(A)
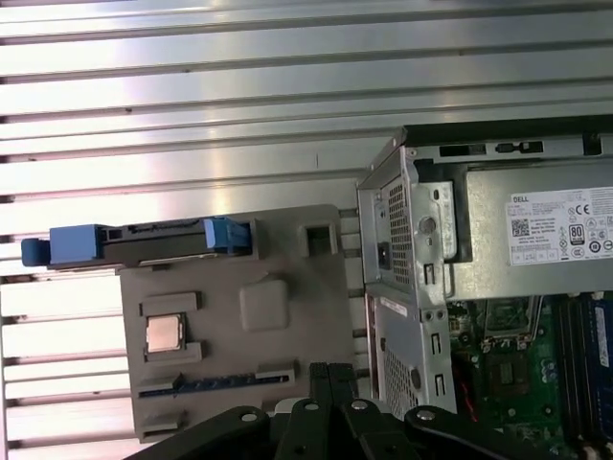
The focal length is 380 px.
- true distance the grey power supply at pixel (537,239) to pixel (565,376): 22 cm
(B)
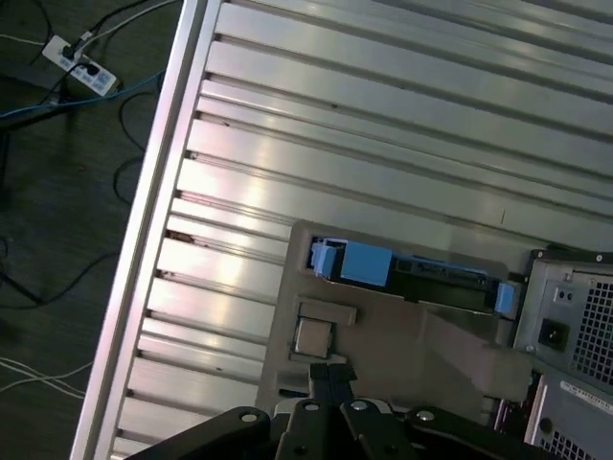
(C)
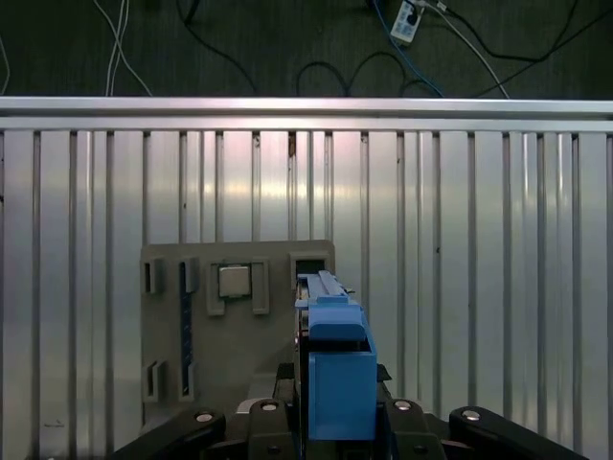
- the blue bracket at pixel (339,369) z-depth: 12 cm
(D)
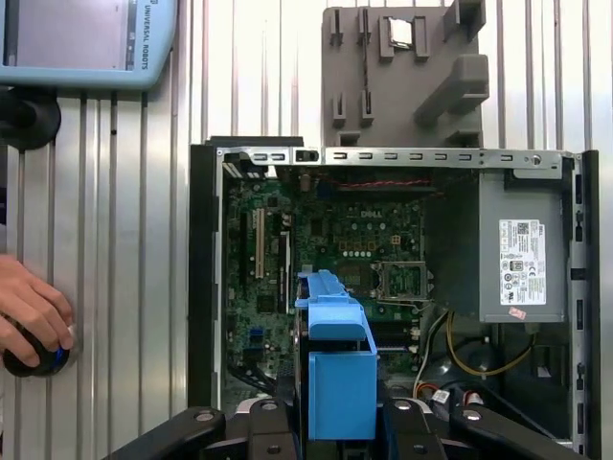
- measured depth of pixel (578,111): 51 cm
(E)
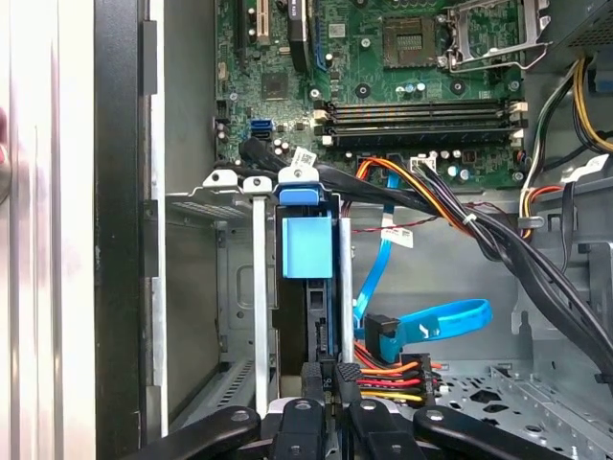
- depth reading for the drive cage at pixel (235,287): 32 cm
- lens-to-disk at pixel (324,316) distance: 17 cm
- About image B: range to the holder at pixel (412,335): 37 cm
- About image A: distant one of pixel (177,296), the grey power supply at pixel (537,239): pixel (177,296)
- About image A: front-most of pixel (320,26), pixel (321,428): pixel (321,428)
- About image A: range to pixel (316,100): 39 cm
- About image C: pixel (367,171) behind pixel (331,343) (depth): 30 cm
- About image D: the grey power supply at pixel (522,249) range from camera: 34 cm
